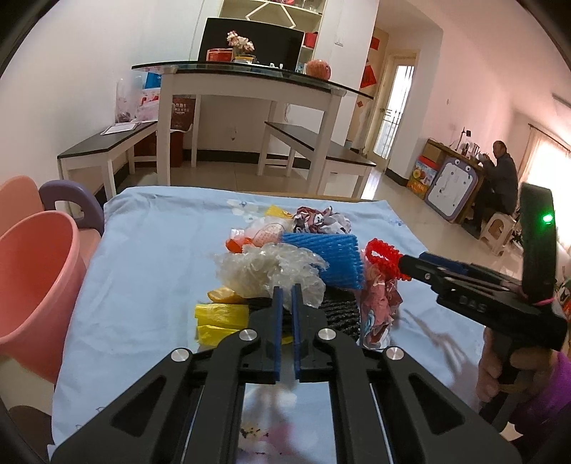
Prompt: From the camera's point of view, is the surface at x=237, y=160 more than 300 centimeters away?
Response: No

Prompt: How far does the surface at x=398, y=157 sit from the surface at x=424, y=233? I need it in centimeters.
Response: ~144.1 centimeters

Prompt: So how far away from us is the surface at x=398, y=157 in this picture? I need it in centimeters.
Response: ~257.5 centimeters

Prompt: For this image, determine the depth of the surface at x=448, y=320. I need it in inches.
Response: ~8.8 inches

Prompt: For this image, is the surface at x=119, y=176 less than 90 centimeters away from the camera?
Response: No

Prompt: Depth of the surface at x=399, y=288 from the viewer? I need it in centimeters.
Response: ~26.4 centimeters

